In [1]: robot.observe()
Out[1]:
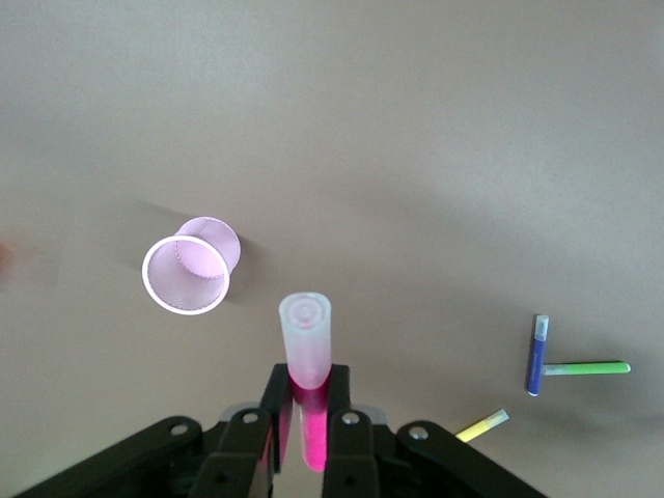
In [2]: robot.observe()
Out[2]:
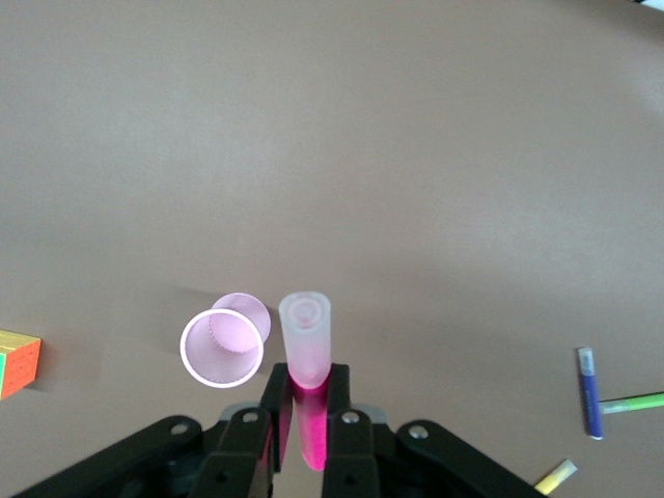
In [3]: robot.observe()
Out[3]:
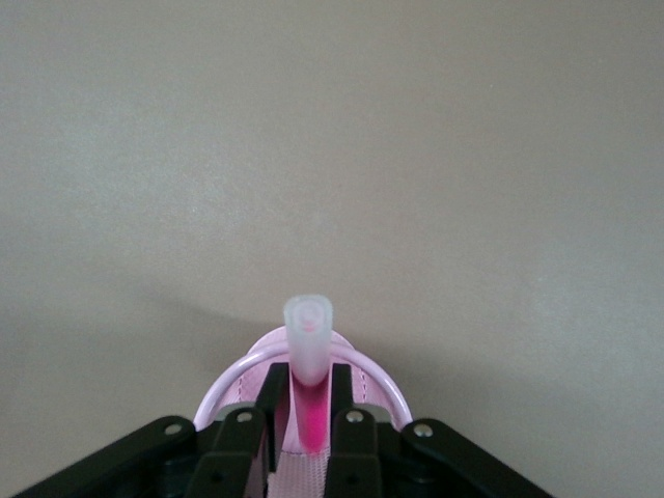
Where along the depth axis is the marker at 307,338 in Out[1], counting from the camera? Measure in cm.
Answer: roughly 12.1 cm
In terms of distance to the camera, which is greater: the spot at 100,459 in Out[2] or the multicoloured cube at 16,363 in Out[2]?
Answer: the multicoloured cube at 16,363 in Out[2]
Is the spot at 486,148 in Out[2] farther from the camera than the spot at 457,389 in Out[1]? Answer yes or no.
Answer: no
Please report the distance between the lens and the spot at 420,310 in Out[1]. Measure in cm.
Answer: roughly 55.6 cm
